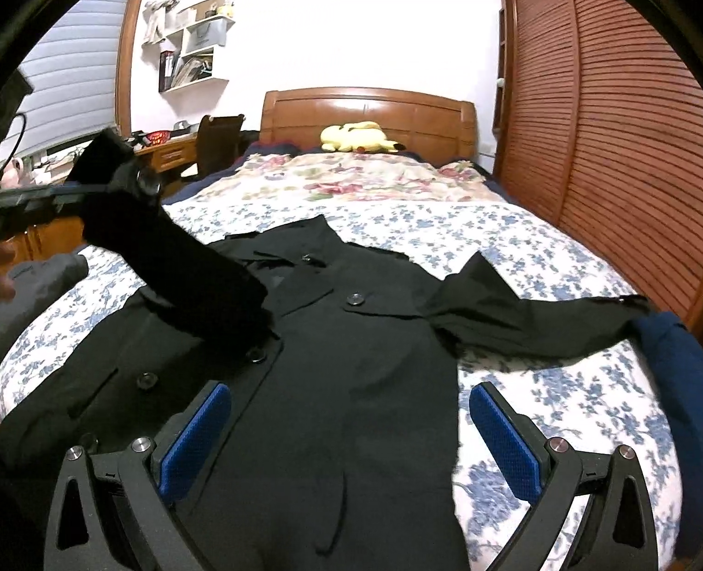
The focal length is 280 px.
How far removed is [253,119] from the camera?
6.080ft

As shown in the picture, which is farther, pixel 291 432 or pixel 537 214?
pixel 537 214

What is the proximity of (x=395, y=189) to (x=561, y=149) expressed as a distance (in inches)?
27.89

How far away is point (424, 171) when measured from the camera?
1479mm

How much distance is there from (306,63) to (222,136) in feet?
2.922

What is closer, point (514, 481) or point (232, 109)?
point (514, 481)

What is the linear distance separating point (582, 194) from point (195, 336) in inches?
42.51

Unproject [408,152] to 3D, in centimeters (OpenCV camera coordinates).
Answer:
(35.0, -83.0, 165.7)

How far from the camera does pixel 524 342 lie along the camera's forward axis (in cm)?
24.1

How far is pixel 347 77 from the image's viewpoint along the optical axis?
1.657 m

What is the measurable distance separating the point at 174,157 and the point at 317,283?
5.858 ft

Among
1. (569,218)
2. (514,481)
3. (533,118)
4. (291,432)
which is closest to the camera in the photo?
(514,481)

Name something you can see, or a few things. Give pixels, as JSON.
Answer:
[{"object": "coat", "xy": [333, 381]}, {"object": "lifted sleeve", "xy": [191, 275]}, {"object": "dark blue cloth", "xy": [675, 357]}]

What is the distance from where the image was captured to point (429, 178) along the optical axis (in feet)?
4.698

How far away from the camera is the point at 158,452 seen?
0.195 feet

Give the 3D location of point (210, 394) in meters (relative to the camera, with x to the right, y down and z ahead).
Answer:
(-0.052, 0.039, 0.093)

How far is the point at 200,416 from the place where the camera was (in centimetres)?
8.0

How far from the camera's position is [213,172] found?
139.1cm
